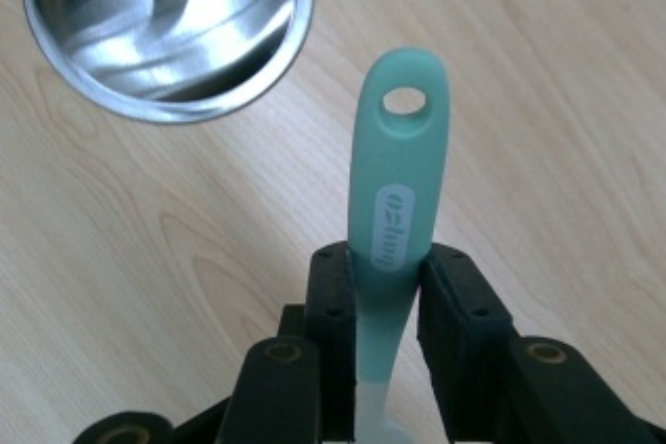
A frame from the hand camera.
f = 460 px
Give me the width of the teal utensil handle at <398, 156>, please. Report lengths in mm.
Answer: 17
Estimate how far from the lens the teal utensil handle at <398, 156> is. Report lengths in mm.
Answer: 84
